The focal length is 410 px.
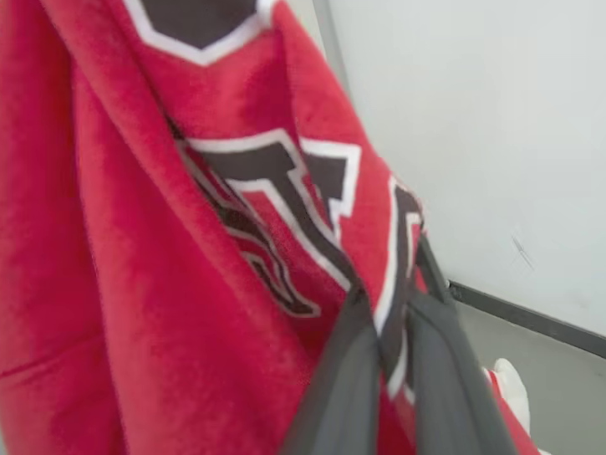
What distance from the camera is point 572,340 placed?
2.136 feet

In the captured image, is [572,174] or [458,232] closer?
[572,174]

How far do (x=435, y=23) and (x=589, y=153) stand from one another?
289 millimetres

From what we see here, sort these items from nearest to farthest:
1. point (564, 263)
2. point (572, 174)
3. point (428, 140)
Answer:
point (572, 174) < point (564, 263) < point (428, 140)

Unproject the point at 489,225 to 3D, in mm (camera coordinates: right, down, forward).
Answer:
(325, -4, 681)

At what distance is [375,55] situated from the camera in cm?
70.4

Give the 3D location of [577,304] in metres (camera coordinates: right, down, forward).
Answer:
(0.451, 0.127, 0.614)

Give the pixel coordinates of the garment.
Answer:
(118, 264)

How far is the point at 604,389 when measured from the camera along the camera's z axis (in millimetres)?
572

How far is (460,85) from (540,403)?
510mm

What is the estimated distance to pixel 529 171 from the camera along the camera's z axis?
1.875 ft

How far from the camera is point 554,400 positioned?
23.15 inches

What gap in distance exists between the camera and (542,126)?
0.523 meters

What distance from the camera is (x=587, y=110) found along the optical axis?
465 mm

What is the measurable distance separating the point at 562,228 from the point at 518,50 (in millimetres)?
270

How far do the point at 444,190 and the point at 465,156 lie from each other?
0.294 ft

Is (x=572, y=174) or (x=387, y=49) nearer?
(x=572, y=174)

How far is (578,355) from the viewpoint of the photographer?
63.4 centimetres
